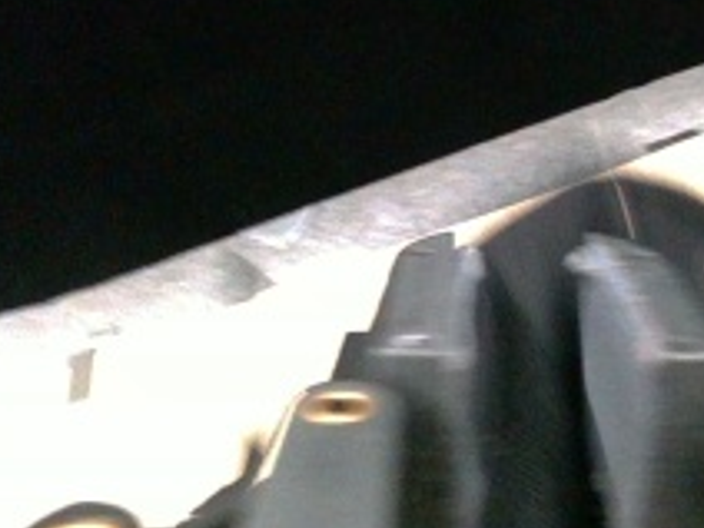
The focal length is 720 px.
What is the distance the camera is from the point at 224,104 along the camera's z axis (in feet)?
3.69

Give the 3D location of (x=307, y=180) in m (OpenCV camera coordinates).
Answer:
(-0.073, -0.145, 1.276)

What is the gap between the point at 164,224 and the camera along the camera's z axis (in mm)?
1269

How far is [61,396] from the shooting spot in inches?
20.41

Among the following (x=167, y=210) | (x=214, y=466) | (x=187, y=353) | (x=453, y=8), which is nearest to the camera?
(x=214, y=466)

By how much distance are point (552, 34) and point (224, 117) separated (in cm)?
55.7

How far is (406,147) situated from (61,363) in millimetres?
842

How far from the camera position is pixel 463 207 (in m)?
1.28

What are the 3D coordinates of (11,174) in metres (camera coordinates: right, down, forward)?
(-0.495, -0.134, 1.134)

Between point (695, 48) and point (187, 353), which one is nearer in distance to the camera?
point (187, 353)

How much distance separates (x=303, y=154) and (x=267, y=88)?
0.478 feet

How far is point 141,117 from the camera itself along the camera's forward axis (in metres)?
1.11

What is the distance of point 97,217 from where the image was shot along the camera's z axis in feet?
4.03

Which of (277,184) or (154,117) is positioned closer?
(154,117)

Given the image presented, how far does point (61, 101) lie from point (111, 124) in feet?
0.24

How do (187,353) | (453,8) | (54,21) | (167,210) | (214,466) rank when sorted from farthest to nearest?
(167,210) > (453,8) > (54,21) > (187,353) > (214,466)

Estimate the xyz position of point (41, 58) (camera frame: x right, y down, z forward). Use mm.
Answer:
(-409, -276, 1015)

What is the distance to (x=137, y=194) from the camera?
1212mm

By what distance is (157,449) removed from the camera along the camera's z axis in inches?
18.49

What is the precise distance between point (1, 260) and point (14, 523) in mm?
878

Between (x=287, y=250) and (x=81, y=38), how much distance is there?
18.91 inches

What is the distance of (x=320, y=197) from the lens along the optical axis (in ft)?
4.29

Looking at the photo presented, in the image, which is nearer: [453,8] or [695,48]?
[453,8]
